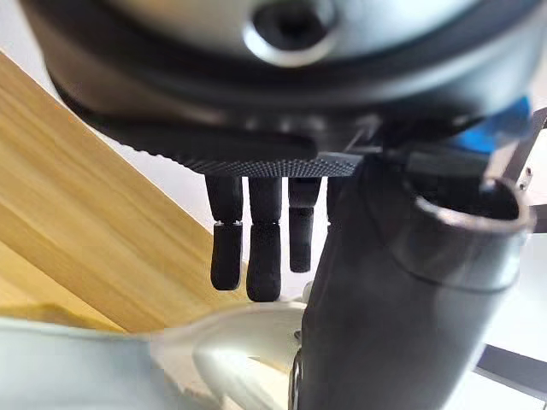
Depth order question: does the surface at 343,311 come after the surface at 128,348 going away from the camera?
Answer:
no
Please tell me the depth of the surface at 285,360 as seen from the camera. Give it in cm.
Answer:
Approximately 14.6 centimeters.
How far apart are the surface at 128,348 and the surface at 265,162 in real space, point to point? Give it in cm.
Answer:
Around 13.2 centimeters, point to point.
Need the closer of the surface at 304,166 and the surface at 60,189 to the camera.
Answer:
The surface at 304,166 is in front.
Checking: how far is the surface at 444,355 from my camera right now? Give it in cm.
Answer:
I'd estimate 5.4 centimeters.
